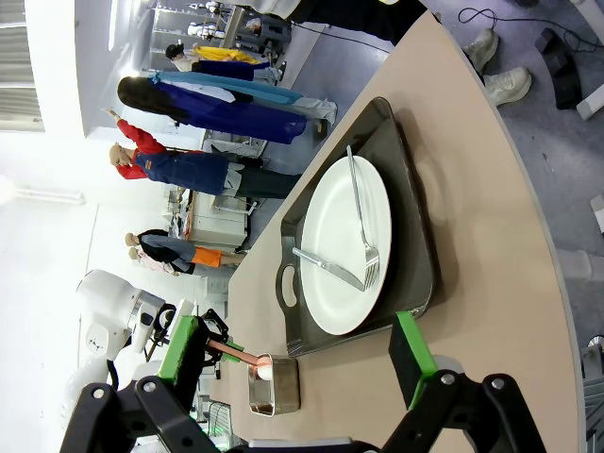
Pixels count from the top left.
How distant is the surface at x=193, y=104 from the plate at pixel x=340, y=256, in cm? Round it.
Approximately 182 cm.

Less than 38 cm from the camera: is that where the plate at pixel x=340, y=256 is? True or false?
False.

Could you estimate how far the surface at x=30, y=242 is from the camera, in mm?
Approximately 3601 mm.

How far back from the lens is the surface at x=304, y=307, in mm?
Approximately 626 mm.

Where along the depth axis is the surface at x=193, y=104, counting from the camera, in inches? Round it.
Approximately 77 in.

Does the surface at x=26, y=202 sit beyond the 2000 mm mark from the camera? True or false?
True.

